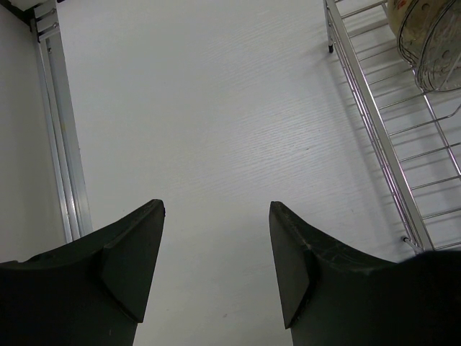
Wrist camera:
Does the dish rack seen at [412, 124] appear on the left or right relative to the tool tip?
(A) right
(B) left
A
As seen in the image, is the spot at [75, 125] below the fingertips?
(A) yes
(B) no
B
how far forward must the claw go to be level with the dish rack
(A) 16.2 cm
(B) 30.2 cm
A
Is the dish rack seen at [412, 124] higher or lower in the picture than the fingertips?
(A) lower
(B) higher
B
